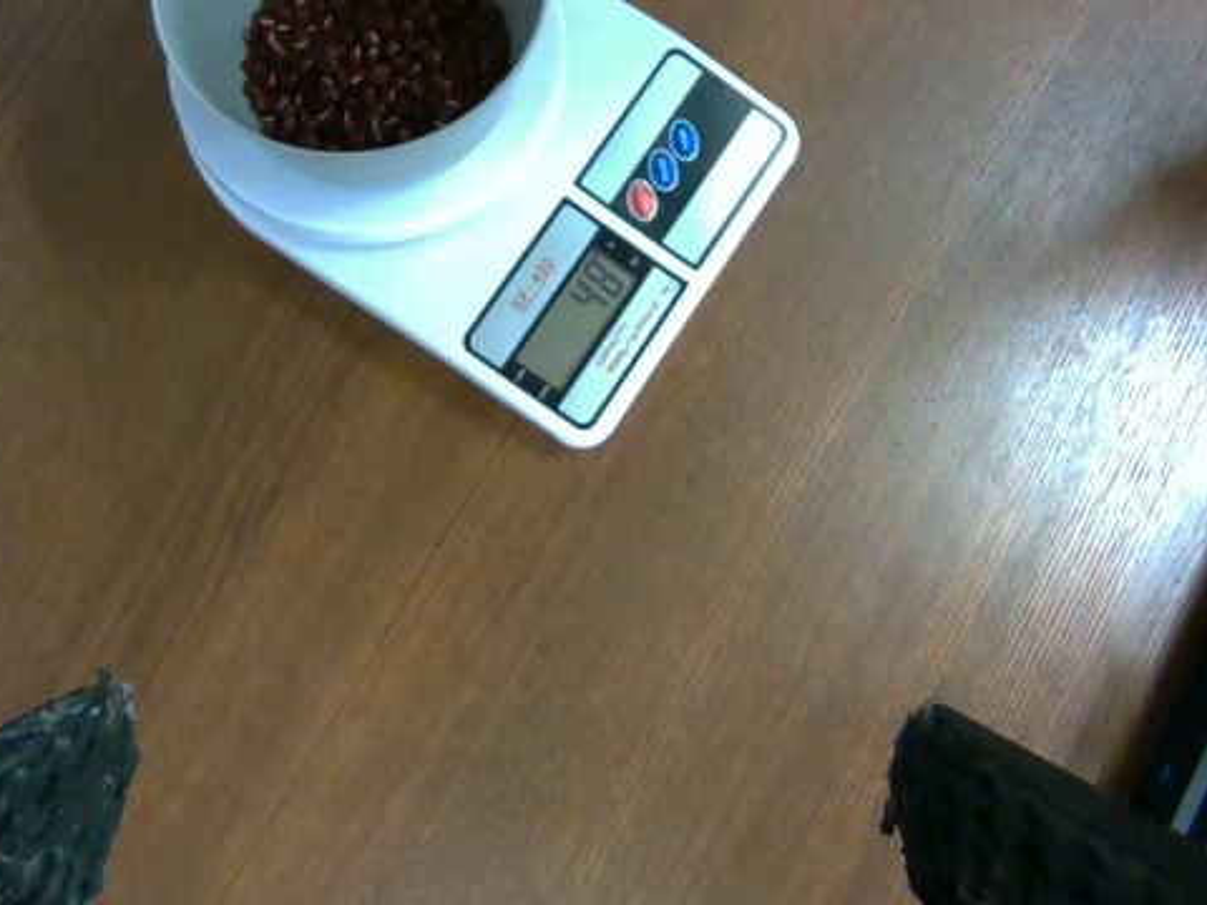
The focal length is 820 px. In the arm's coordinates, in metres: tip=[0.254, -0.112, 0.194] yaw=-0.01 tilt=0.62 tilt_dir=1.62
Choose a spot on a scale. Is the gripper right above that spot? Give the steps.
Scale: at (632, 247)
Where the gripper would land: (542, 638)
Gap right in the image ≈ 0.032 m
Gap up in the image ≈ 0.141 m
Image right, in the arm's axes = (cos(yaw), sin(yaw)) = (cos(-0.01), sin(-0.01)) = (1.000, -0.010)
Image up, in the arm's axes = (-sin(yaw), cos(yaw)) = (0.010, 1.000)
Move = gap right · image right + gap up · image up = 0.032 · (1.000, -0.010) + 0.141 · (0.010, 1.000) = (0.033, 0.141) m
Target = tip + move = (0.254, -0.112) + (0.033, 0.141) = (0.287, 0.029) m
Distance to move = √(0.033² + 0.141²) = 0.145 m
Lined up (within 0.02 m)? 0.145 ≥ 0.02, so no
